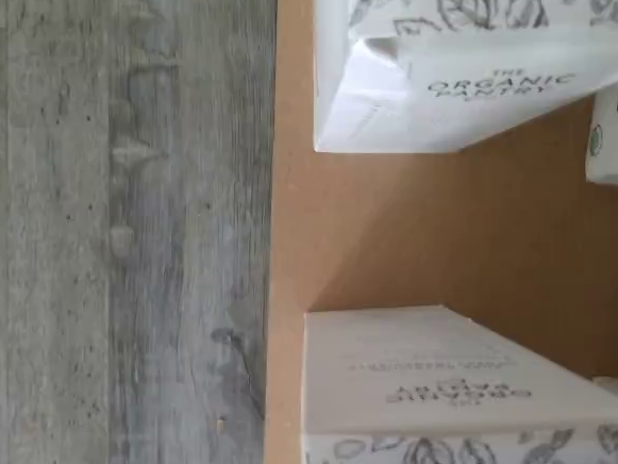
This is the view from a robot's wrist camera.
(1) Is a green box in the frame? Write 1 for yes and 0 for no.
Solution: 0
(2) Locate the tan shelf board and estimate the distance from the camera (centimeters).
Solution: (397,234), 29.8 cm
